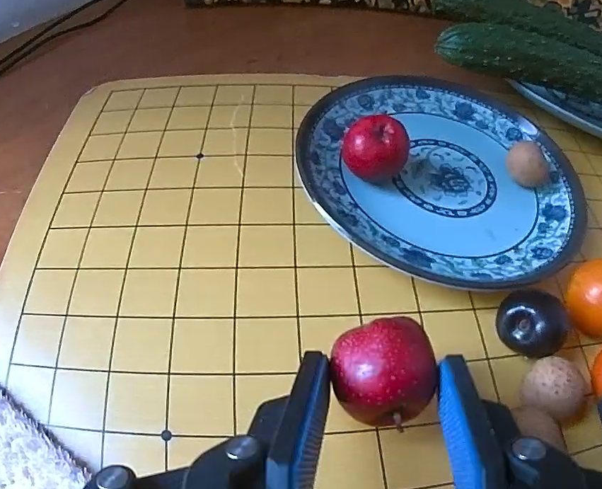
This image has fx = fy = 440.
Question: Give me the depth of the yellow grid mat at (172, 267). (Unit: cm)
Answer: Close to 17.1 cm.

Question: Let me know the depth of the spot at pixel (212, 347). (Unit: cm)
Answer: Maybe 15.1 cm.

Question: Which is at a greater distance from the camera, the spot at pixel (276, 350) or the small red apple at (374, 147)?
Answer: Probably the small red apple at (374, 147).

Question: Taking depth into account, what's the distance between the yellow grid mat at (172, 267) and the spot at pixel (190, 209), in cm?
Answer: Just about 3.2 cm.

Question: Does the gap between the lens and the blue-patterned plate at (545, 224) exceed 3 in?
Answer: Yes.

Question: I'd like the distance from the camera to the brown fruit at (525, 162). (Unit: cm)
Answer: About 19.2 cm.

